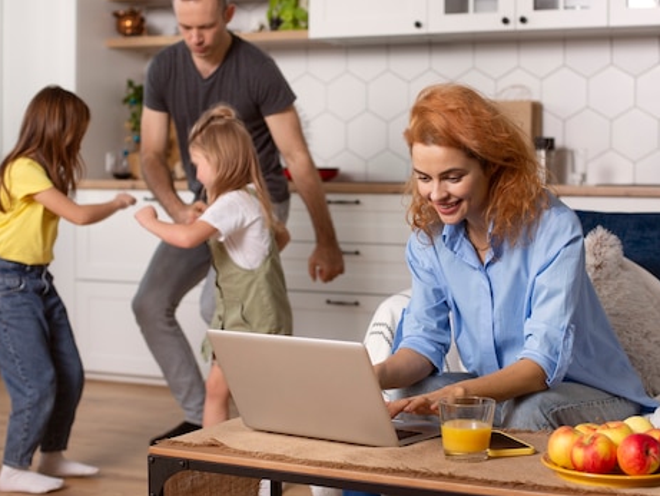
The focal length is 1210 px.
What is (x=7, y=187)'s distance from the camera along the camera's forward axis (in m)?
3.44

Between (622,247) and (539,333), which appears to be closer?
(539,333)

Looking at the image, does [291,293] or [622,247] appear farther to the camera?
[291,293]

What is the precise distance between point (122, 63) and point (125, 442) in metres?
2.05

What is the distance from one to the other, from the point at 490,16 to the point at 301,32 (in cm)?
81

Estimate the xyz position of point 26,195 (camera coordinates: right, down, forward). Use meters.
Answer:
(-0.86, -0.15, 3.42)

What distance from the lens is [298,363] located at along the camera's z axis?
179 centimetres

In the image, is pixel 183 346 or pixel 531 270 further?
pixel 183 346

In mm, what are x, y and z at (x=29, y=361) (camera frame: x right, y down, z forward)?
(-844, 319, 3408)

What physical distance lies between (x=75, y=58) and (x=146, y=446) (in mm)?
1926

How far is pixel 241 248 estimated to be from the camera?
3.38 meters

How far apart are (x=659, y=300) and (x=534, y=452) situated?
1181 millimetres

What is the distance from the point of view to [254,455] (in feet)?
5.81

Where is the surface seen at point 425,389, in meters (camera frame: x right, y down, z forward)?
(0.17, 0.26, 2.20)

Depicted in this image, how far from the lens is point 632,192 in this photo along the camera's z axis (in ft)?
13.6

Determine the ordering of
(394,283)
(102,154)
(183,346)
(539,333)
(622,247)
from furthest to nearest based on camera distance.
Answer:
1. (102,154)
2. (394,283)
3. (183,346)
4. (622,247)
5. (539,333)

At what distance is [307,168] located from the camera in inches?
146

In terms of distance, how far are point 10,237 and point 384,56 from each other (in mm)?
2136

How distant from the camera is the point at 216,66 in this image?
3.74 m

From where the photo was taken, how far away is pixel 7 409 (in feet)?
15.0

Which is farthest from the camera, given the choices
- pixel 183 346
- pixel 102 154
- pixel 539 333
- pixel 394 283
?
pixel 102 154

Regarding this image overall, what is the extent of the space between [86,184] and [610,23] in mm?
2199

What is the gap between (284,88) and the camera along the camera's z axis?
3.70 m
